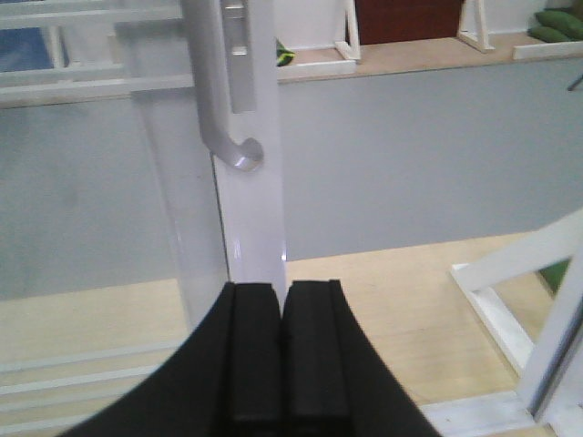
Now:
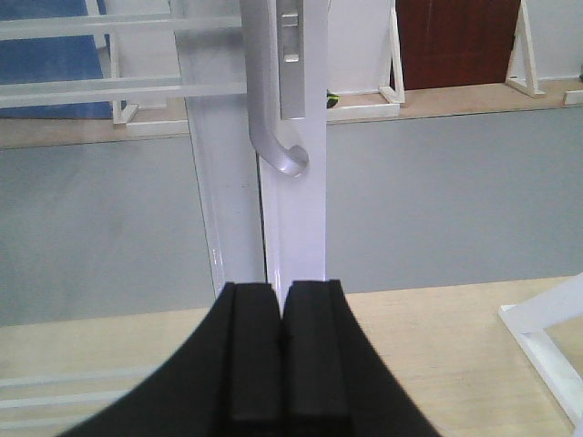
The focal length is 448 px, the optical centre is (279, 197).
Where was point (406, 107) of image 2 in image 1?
[362, 64]
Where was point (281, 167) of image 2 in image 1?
[236, 163]
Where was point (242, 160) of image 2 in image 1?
[194, 155]
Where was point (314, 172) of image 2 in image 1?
[270, 164]
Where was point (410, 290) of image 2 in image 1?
[367, 253]
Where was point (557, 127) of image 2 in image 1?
[506, 83]
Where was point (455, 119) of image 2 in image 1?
[409, 76]
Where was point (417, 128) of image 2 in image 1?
[373, 86]
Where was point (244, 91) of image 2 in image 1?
[191, 85]
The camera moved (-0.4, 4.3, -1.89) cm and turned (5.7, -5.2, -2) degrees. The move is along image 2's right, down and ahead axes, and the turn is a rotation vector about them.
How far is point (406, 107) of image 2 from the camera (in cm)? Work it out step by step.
Match in image 1: (362, 64)
Lens distortion: small
Without the rotation = (362, 64) rotated by (-5.7, 5.2, 2) degrees = (406, 113)
Disparity in y = 113 - 107 = 6 px, too small to triangulate
Depth ≈ 296.8 cm
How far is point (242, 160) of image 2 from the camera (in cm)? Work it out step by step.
Match in image 1: (194, 155)
Lens distortion: small
Without the rotation = (194, 155) rotated by (-5.7, 5.2, 2) degrees = (237, 198)
Disparity in y = 198 - 160 = 38 px
Pixels from centre = 198 - 197 = 1 px
Depth = (focal length * move down - pixels from centre * move ahead) / disparity = (448 * 4.3 - 1 * (-1.89)) / 38 = (1926.4 - (-1.89)) / 38 = 1928.29 / 38 = 50.7 cm
